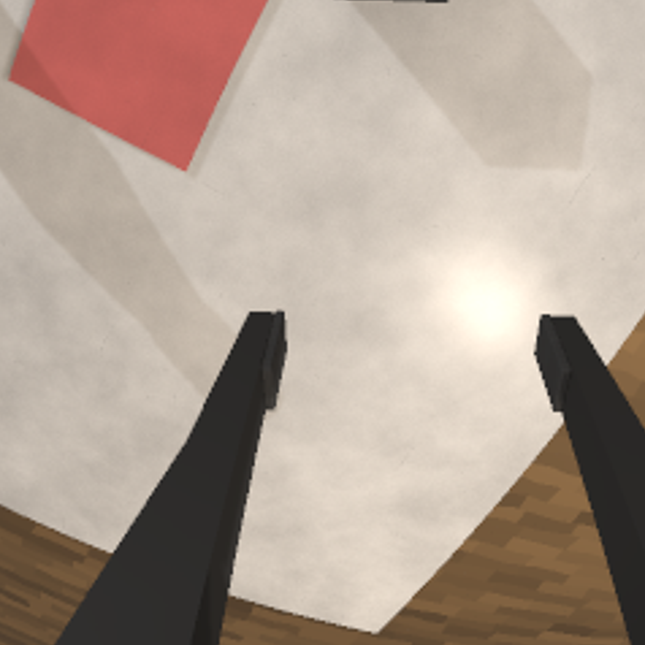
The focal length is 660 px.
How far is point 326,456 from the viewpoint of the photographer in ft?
1.176

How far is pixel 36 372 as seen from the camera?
346 millimetres

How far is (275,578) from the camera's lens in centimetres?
42.9

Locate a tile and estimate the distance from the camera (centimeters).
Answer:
(139, 23), 23.7 centimeters

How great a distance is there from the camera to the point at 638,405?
1168 mm

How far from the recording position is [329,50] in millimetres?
240
